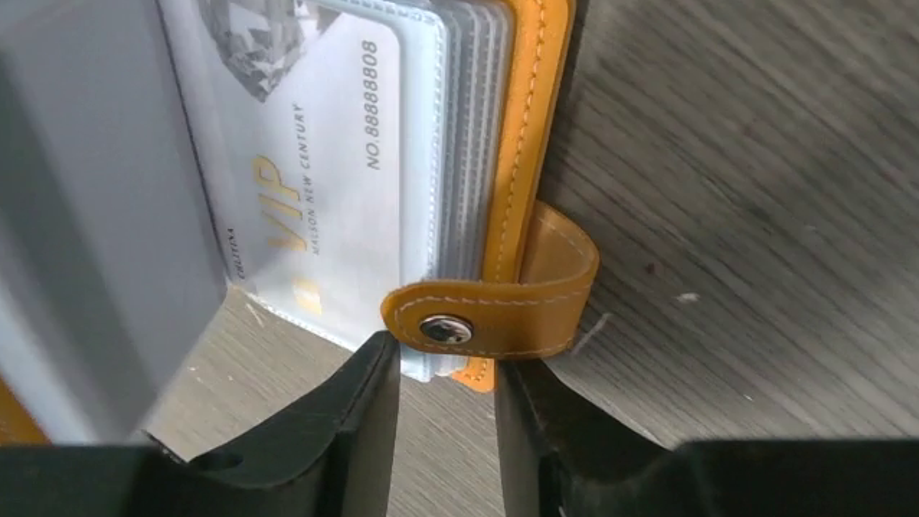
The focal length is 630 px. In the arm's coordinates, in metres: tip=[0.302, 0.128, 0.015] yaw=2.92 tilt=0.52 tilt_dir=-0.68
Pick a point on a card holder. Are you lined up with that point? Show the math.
Card holder: pixel (503, 316)
Where the gripper would land: (443, 345)
Error right in the picture ≈ 0.021 m
Error up in the picture ≈ 0.030 m
Picture right, in the arm's axes = (cos(yaw), sin(yaw)) = (cos(2.92), sin(2.92)) = (-0.976, 0.220)
Picture up, in the arm's axes = (-sin(yaw), cos(yaw)) = (-0.220, -0.976)
Move = error right × picture right + error up × picture up = 0.021 × (-0.976, 0.220) + 0.030 × (-0.220, -0.976) = (-0.027, -0.025) m
New position = tip + move = (0.302, 0.128) + (-0.027, -0.025) = (0.275, 0.103) m
Length of the move = √((-0.027)² + (-0.025)²) = 0.037 m
Lined up (within 0.02 m)? 0.037 ≥ 0.02, so no
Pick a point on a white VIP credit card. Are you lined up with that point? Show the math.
White VIP credit card: pixel (287, 64)
Where the gripper would land: (443, 345)
Error right in the picture ≈ -0.022 m
Error up in the picture ≈ 0.068 m
Picture right, in the arm's axes = (cos(yaw), sin(yaw)) = (cos(2.92), sin(2.92)) = (-0.976, 0.220)
Picture up, in the arm's axes = (-sin(yaw), cos(yaw)) = (-0.220, -0.976)
Move = error right × picture right + error up × picture up = -0.022 × (-0.976, 0.220) + 0.068 × (-0.220, -0.976) = (0.007, -0.071) m
New position = tip + move = (0.302, 0.128) + (0.007, -0.071) = (0.309, 0.057) m
Length of the move = √(0.007² + (-0.071)²) = 0.071 m
Lined up (within 0.02 m)? 0.071 ≥ 0.02, so no
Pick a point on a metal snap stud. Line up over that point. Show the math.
Metal snap stud: pixel (444, 327)
Where the gripper would land: (443, 345)
Error right in the picture ≈ 0.011 m
Error up in the picture ≈ 0.027 m
Picture right, in the arm's axes = (cos(yaw), sin(yaw)) = (cos(2.92), sin(2.92)) = (-0.976, 0.220)
Picture up, in the arm's axes = (-sin(yaw), cos(yaw)) = (-0.220, -0.976)
Move = error right × picture right + error up × picture up = 0.011 × (-0.976, 0.220) + 0.027 × (-0.220, -0.976) = (-0.017, -0.024) m
New position = tip + move = (0.302, 0.128) + (-0.017, -0.024) = (0.285, 0.104) m
Length of the move = √((-0.017)² + (-0.024)²) = 0.029 m
Lined up to begin with (within 0.02 m)? 0.029 ≥ 0.02, so no
